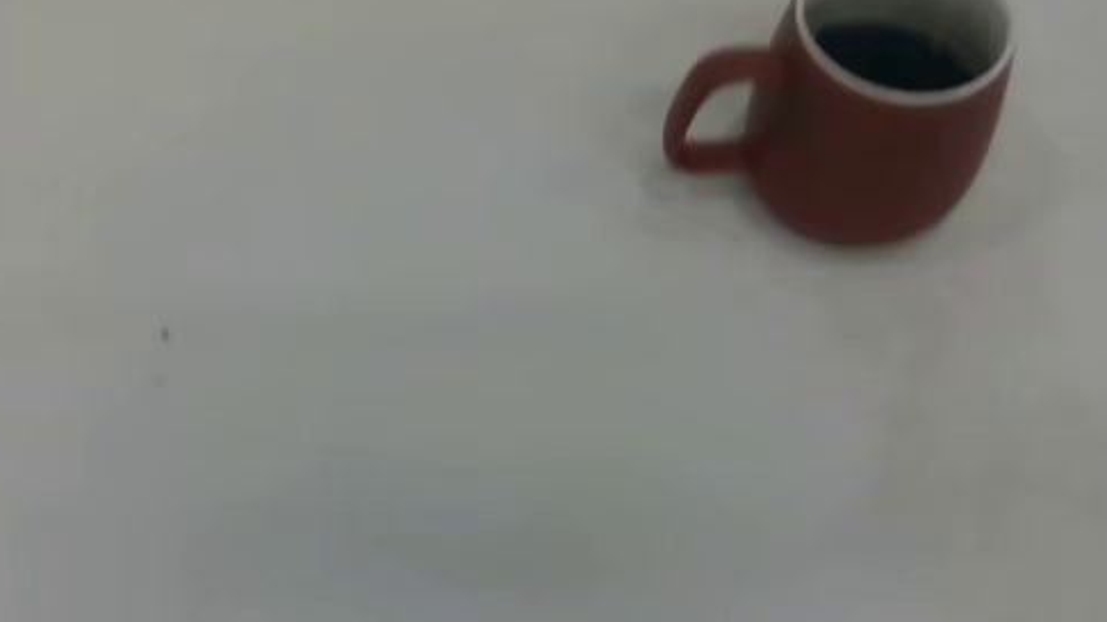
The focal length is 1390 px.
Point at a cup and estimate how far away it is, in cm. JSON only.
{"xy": [880, 99], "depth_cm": 49.7}
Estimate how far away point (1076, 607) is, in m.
0.50
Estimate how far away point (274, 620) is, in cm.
49.9
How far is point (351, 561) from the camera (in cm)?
50.9
